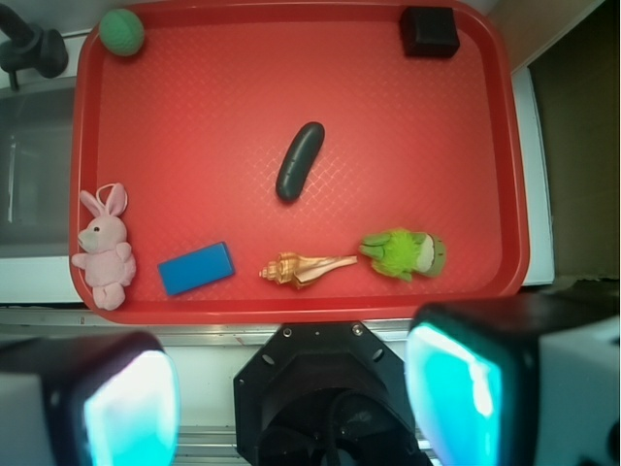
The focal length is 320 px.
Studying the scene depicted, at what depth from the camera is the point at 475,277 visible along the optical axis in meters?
0.287

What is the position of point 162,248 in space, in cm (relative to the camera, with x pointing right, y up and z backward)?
(-12.0, -0.9, -28.7)

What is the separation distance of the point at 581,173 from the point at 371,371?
0.255 metres

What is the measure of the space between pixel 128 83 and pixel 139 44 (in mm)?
37

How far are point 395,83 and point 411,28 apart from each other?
5.1 centimetres

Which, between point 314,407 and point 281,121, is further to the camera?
point 281,121

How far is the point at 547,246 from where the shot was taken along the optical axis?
296 mm

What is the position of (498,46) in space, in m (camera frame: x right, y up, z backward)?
(0.193, 0.182, -0.283)

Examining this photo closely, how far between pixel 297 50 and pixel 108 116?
0.190 m

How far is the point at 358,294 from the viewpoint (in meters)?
0.285

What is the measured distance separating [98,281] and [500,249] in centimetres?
35.9

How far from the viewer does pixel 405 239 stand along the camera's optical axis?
248 mm

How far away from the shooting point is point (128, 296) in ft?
0.937

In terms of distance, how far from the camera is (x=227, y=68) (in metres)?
0.295

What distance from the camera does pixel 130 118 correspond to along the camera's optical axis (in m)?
0.293

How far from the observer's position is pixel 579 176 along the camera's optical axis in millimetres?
265

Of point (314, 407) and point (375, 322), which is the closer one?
point (314, 407)

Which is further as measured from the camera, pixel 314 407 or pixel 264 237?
pixel 264 237

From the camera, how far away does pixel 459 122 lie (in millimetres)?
294

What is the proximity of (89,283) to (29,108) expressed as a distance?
0.668ft

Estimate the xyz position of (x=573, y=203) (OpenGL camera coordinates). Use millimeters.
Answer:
(256, 31, -273)
